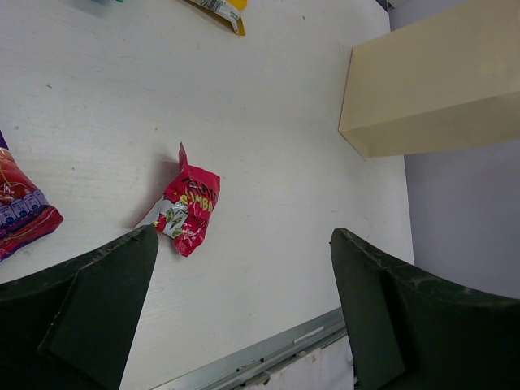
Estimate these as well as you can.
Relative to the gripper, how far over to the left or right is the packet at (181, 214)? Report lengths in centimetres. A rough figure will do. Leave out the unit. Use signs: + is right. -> -6
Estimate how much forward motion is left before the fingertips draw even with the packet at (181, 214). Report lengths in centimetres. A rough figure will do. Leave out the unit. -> 9
